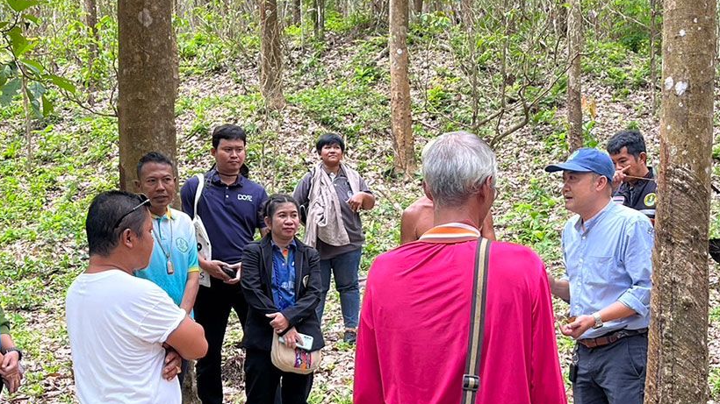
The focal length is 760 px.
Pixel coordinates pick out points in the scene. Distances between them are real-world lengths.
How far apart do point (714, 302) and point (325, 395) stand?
4792 mm

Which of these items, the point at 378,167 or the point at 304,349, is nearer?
the point at 304,349

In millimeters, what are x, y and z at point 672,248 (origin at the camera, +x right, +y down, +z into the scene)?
(1355, 202, 3244)

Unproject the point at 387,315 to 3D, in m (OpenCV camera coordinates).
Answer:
(0.09, 0.37, 2.45)

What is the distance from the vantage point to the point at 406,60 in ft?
43.4

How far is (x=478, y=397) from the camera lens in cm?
229

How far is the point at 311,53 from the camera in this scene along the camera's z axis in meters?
18.6

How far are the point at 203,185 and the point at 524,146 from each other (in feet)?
30.7

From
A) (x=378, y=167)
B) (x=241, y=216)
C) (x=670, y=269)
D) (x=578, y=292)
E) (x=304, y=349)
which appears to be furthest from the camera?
(x=378, y=167)

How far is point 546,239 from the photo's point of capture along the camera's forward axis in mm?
10953

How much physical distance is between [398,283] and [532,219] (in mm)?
9464

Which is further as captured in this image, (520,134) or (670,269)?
(520,134)

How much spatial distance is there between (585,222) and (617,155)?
44.3 inches

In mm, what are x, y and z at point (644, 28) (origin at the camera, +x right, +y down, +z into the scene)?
(6598, -4041, 17495)

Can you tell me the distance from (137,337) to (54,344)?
6076 mm

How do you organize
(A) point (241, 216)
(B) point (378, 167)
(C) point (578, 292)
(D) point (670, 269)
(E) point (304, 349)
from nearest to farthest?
(D) point (670, 269) → (C) point (578, 292) → (E) point (304, 349) → (A) point (241, 216) → (B) point (378, 167)

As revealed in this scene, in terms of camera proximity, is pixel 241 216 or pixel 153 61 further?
pixel 241 216

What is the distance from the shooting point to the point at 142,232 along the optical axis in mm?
3269

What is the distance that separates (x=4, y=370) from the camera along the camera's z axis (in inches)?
170

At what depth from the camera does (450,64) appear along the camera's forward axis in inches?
663

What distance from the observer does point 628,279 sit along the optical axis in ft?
13.2

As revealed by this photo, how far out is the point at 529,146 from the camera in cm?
1418

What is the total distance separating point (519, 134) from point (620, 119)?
1926mm
